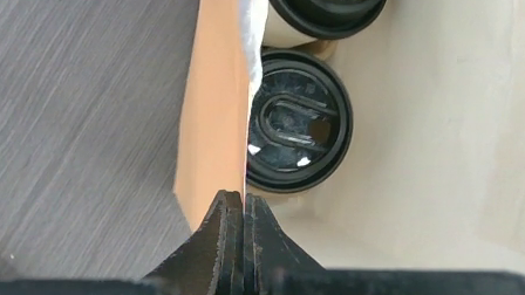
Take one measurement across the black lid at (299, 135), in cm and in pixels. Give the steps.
Physical size ≈ 8.4 cm
Endpoints: (294, 191), (307, 55)
Apparent size = √((307 − 294)² + (191 − 55)²) = 137 px
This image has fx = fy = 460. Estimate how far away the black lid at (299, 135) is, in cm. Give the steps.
Distance = focal length × physical size / apparent size = 460 × 8.4 / 137 = 28.2 cm
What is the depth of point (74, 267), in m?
0.38
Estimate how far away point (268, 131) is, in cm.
27.3
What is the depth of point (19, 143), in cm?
37.1
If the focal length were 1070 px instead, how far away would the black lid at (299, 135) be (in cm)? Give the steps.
Distance = focal length × physical size / apparent size = 1070 × 8.4 / 137 = 65.6 cm
